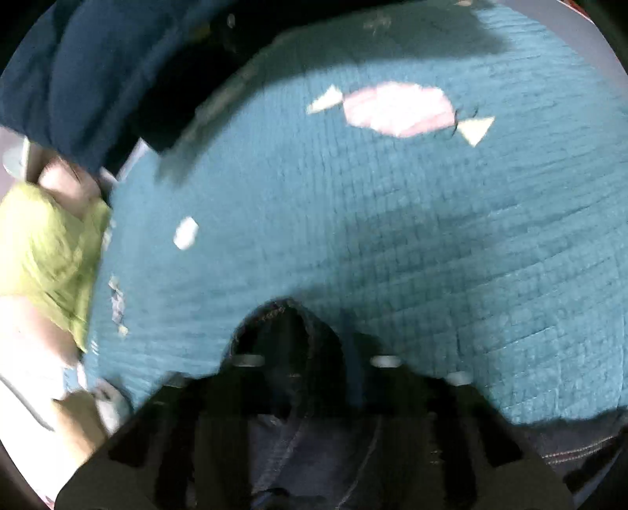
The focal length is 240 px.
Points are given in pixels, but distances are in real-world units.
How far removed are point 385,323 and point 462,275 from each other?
0.061 meters

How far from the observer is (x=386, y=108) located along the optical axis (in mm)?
204

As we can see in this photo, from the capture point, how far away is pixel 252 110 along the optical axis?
1.042 feet

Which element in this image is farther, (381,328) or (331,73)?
(331,73)

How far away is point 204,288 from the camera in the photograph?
25.4 cm

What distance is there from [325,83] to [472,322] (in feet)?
1.022

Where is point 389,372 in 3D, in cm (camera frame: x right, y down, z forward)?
(2.6, 4.0, 7.5)

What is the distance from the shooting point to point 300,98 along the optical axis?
0.892 ft

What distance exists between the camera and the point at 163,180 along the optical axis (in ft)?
1.331

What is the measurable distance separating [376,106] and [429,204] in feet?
0.420

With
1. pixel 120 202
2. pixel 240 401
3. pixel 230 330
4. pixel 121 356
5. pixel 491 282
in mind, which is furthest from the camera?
pixel 120 202

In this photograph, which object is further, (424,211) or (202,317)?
(202,317)

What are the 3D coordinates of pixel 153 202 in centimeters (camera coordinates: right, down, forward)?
(-31.8, -10.9, 40.0)

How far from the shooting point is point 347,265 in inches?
6.92

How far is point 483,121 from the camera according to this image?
0.494 feet

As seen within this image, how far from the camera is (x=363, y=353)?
3.41 inches

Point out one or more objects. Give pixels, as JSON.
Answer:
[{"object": "navy puffer jacket", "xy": [71, 71]}]

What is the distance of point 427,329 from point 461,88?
0.232 meters
